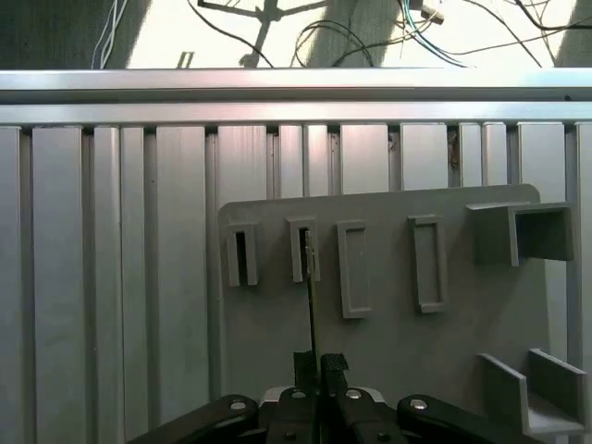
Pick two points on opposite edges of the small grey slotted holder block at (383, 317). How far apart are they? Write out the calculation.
Real size ≈ 21.1 cm
Edge pixels: (218, 327), (547, 309)
Size in pixels = √((547 - 218)² + (327 - 309)²) = 329 px
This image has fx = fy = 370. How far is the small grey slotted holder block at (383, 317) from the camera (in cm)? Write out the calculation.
Distance = focal length × real size / size in pixels = 370 × 21.1 / 329 = 23.7 cm
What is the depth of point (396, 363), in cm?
23.0
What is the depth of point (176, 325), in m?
0.23
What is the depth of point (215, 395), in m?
0.23
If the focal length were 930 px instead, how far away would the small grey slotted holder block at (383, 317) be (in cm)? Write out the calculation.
Distance = focal length × real size / size in pixels = 930 × 21.1 / 329 = 59.6 cm
